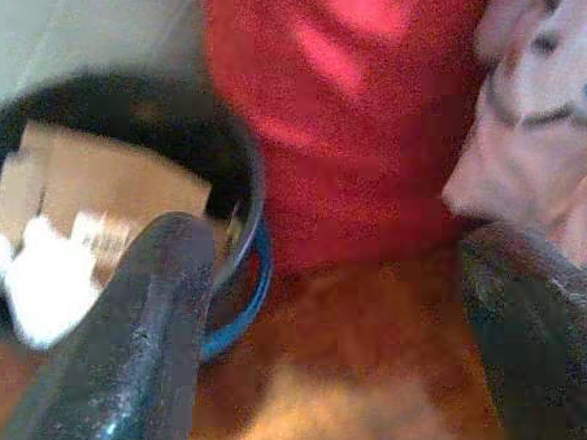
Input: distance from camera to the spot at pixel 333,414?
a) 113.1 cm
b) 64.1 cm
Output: b) 64.1 cm
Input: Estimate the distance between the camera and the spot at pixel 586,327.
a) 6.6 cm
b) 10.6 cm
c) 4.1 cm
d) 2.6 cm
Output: a) 6.6 cm
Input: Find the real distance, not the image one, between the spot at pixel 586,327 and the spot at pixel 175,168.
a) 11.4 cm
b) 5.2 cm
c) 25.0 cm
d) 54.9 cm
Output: d) 54.9 cm
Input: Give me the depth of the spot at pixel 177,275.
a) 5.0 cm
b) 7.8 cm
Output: b) 7.8 cm
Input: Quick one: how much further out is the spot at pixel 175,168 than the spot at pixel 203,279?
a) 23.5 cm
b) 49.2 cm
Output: b) 49.2 cm
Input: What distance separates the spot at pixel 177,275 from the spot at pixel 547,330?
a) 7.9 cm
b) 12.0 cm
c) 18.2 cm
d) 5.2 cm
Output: d) 5.2 cm
